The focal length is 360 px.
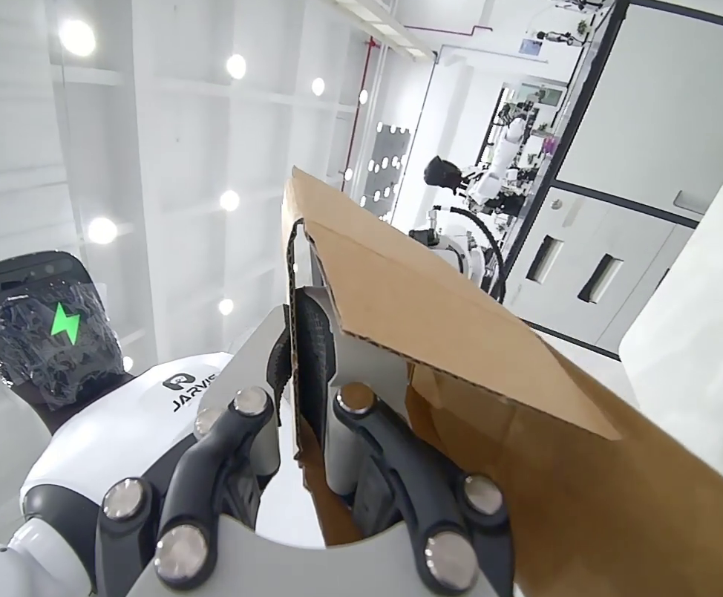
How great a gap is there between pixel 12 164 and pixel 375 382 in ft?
11.765

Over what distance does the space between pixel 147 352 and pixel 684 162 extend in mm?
4652

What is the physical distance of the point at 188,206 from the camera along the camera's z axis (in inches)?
157.54

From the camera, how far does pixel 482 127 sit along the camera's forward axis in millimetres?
6627

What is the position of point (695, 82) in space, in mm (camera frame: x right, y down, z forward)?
(616, -397, 668)

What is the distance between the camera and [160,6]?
314.9cm

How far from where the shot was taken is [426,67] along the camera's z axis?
22.176 feet

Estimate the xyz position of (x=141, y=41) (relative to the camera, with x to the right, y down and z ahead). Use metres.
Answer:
(-1.948, -2.278, 2.968)

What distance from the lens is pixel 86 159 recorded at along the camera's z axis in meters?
2.945

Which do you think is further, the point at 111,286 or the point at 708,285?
the point at 111,286

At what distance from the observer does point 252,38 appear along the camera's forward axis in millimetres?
4289

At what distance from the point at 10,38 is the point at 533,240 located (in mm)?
3535

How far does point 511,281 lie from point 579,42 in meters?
6.628

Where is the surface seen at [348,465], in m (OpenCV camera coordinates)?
(-0.004, 0.042, 0.086)

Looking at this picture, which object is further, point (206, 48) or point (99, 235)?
point (206, 48)

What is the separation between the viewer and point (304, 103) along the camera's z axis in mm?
5506

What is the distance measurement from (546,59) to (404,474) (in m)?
7.825

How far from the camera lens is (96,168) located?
120.07 inches

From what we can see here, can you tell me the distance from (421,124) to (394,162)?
83.9 cm

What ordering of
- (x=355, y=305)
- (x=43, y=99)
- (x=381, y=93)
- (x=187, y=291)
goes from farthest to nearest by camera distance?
(x=381, y=93)
(x=187, y=291)
(x=43, y=99)
(x=355, y=305)

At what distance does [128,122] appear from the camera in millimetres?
3068

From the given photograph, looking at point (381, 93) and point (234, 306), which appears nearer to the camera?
point (234, 306)

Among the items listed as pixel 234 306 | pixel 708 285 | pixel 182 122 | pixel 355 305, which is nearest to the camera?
pixel 355 305
